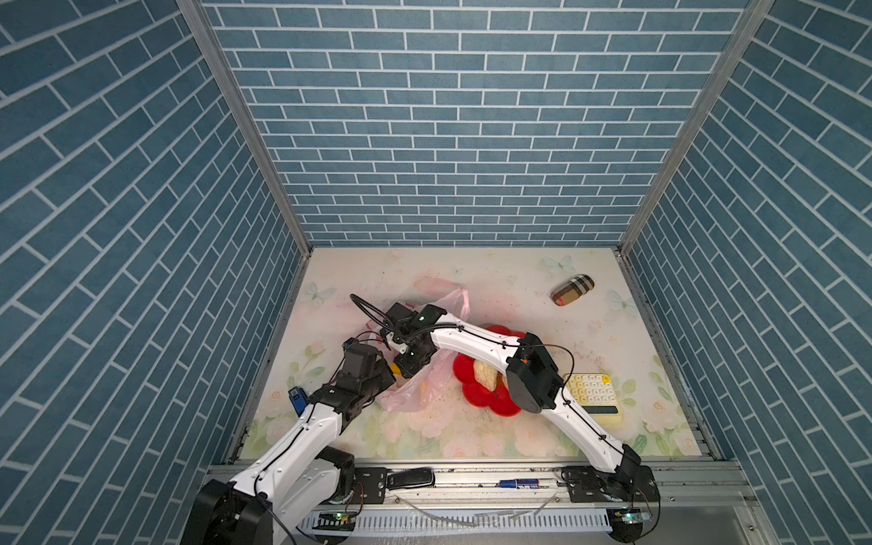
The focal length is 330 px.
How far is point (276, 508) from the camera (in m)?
0.45
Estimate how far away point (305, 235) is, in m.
1.23
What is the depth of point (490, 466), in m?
0.79
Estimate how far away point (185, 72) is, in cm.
70.8
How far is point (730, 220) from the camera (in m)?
0.80
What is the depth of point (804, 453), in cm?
63.7
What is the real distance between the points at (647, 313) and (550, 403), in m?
0.70
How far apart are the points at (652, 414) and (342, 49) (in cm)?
118.2
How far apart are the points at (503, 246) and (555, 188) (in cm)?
28.7
